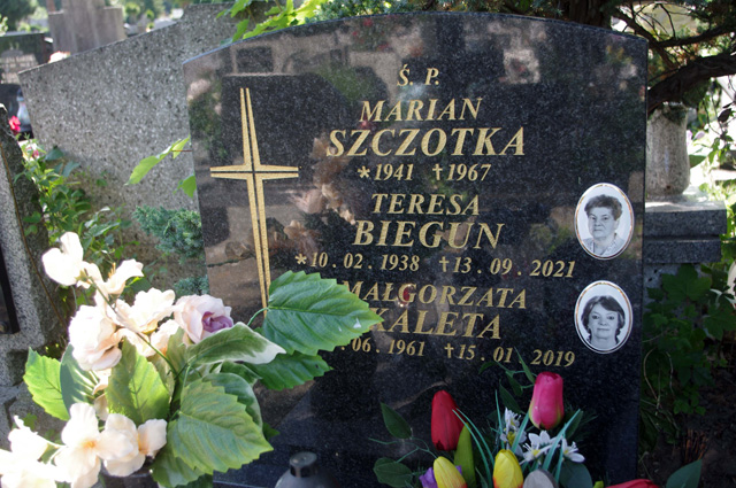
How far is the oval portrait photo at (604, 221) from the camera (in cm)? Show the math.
Edge pixels: (604, 182), (604, 259)
Actual span ≈ 11.8 cm
Span in the image = 259 − 182 = 77 px
Focal length ≈ 860 px
Depth = focal length × actual span / span in the image = 860 × 11.8 / 77 = 131.8 cm
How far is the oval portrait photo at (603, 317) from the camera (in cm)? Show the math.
Edge pixels: (603, 280), (603, 353)
Actual span ≈ 11.7 cm
Span in the image = 353 − 280 = 73 px
Depth = focal length × actual span / span in the image = 860 × 11.7 / 73 = 137.8 cm
